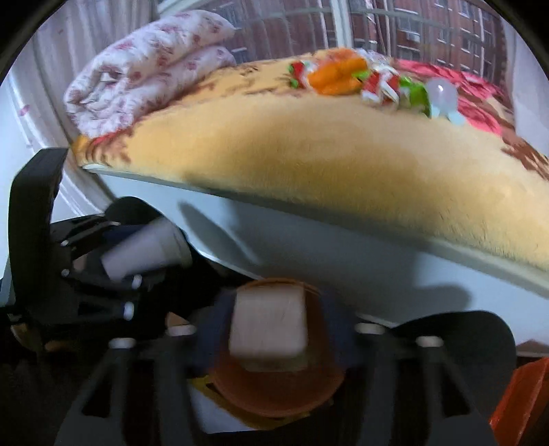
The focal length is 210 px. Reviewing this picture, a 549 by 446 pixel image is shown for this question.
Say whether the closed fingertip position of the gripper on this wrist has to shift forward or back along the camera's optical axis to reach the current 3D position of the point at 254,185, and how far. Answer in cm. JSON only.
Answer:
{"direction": "forward", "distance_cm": 6.3}

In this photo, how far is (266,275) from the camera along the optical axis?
0.52 meters

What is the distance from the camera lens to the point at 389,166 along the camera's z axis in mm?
133

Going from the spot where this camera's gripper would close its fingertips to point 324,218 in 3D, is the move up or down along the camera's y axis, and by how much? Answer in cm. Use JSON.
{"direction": "up", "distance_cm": 5.5}

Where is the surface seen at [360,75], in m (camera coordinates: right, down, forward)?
(0.122, -0.236, 0.221)

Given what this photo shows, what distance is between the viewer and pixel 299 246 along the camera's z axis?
316 millimetres

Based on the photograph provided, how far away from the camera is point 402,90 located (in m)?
0.18

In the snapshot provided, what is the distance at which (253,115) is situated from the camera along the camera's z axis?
20.8cm

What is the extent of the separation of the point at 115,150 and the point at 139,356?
428 millimetres

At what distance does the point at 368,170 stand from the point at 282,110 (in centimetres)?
12.3

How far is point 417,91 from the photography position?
0.17 metres

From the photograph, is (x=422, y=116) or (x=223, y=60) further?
(x=223, y=60)

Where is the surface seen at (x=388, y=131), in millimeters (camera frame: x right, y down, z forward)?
(98, -93, 148)

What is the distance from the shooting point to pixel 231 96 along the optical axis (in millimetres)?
344

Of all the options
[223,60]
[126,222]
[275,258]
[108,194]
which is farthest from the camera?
[108,194]

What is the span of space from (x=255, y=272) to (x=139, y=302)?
42.6 cm

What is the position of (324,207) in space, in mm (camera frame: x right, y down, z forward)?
(40, -26, 176)

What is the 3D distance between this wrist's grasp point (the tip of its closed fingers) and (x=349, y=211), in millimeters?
90

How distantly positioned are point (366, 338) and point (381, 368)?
0.02 metres

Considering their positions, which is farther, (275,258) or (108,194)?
(108,194)

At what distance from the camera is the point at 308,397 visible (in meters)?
0.26

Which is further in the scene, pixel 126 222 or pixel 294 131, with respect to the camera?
pixel 126 222

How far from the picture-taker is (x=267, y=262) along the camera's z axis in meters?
0.43

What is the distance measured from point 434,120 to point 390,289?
254mm

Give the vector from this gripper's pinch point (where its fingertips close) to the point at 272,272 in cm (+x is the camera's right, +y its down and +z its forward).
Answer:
(-1.1, 4.1, 34.8)

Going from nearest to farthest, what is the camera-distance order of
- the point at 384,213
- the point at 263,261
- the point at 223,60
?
the point at 384,213 < the point at 263,261 < the point at 223,60

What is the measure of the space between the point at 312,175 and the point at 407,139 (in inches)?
3.58
